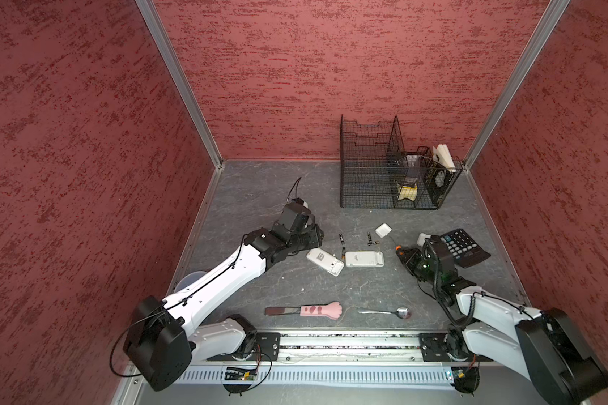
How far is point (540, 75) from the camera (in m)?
0.856
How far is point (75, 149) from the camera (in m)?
0.572
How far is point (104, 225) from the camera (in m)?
0.645
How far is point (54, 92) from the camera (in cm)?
53.1
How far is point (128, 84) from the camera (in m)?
0.729
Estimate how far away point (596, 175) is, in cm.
67.2
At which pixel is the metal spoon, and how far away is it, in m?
(404, 313), 0.794 m
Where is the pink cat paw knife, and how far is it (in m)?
(333, 310), 0.796 m
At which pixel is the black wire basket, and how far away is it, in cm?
(377, 171), 120.5 cm
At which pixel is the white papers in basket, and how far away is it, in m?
(441, 153), 0.998 m
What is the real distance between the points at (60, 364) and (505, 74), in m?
1.482
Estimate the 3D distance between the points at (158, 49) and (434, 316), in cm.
122.5
